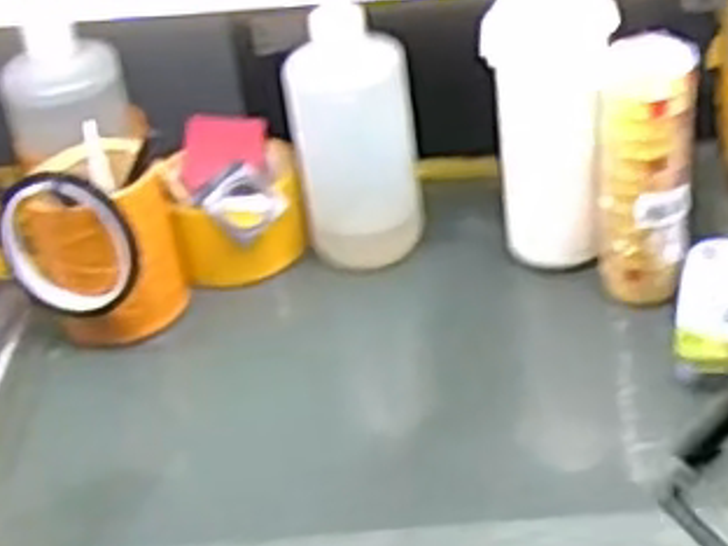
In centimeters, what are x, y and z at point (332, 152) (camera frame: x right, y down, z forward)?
(-1.9, -7.4, 81.7)

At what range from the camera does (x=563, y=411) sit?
2.859ft

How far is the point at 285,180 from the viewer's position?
2.822ft

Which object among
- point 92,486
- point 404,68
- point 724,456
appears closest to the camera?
point 724,456

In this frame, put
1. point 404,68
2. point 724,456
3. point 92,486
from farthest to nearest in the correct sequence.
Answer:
1. point 404,68
2. point 92,486
3. point 724,456

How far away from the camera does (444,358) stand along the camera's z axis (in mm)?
876

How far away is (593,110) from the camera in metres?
0.75

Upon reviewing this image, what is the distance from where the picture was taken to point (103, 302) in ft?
2.58

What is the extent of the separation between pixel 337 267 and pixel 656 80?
248 mm

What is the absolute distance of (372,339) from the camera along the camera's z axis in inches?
34.21

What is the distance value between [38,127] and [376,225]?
0.22 metres

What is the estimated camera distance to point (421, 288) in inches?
34.36

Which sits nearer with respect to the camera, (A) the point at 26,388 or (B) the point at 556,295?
(A) the point at 26,388

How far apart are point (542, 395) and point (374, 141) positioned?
20.4cm

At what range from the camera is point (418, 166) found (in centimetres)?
83.7

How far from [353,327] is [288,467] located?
15.2cm

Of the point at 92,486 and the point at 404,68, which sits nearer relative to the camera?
the point at 92,486

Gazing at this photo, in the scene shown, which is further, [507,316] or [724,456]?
[507,316]

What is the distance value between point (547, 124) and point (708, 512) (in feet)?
1.56

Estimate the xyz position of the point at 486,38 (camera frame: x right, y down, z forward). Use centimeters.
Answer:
(7.1, -13.6, 76.7)

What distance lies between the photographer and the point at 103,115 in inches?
33.09

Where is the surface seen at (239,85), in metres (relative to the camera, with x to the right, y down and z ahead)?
(-0.081, -0.123, 0.874)

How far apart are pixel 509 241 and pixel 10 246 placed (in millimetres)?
302
